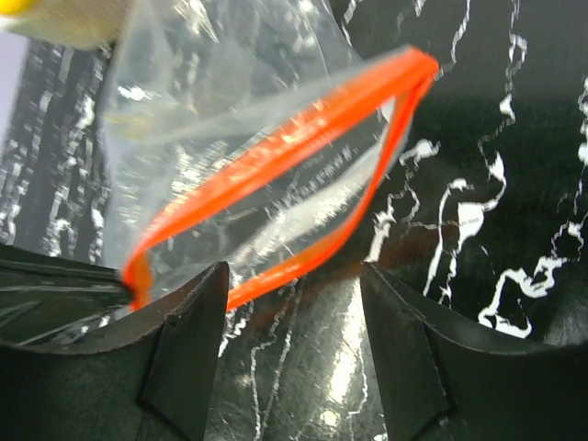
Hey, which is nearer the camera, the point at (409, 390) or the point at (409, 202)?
The point at (409, 390).
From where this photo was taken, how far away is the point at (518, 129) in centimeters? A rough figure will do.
19 centimeters.
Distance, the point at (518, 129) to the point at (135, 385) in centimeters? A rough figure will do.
20 centimeters.
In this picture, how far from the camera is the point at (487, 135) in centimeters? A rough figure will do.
19 centimeters.
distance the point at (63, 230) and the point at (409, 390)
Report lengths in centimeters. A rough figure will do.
46 centimeters.
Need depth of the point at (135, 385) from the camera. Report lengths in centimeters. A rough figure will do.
7 centimeters.
